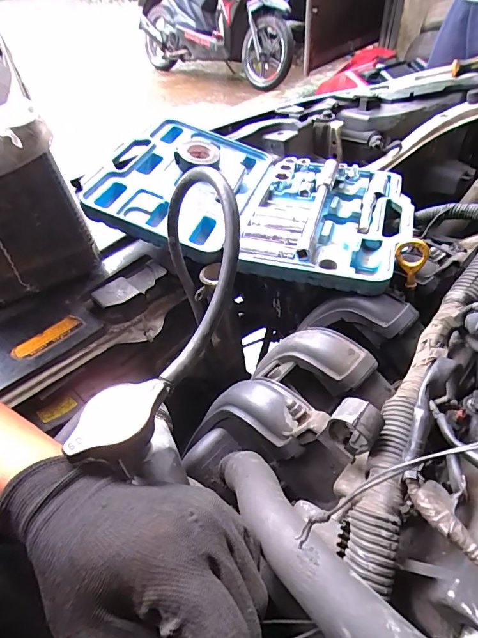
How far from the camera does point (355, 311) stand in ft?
1.31

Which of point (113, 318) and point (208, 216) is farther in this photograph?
point (208, 216)

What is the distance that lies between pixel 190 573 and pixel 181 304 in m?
0.34

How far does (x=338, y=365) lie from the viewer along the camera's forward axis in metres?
0.35

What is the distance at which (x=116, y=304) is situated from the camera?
410mm

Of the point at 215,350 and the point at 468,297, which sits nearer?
the point at 468,297

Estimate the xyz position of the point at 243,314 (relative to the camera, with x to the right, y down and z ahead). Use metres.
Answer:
(0.006, -0.006, 0.505)

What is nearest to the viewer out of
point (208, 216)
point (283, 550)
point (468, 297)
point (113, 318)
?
point (283, 550)

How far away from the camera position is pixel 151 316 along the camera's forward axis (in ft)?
1.46

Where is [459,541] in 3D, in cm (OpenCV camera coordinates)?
(11.6, 11.7, 20.0)

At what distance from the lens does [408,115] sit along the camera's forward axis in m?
0.58

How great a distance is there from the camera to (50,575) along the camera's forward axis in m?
0.17

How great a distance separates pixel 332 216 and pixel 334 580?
1.295 feet

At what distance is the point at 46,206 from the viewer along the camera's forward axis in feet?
1.17

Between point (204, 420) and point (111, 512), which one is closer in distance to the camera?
point (111, 512)

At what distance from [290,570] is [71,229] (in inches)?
13.87

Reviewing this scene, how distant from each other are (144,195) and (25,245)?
0.16m

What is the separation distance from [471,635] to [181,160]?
52.6 cm

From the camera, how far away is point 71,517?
0.19 meters

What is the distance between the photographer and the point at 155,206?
0.47 metres

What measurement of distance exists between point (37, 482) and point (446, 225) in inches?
26.00

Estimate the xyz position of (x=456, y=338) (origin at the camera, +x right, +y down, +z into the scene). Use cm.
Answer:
(20.2, 1.8, 35.2)

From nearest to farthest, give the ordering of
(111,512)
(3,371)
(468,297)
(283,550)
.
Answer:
(111,512) → (283,550) → (468,297) → (3,371)
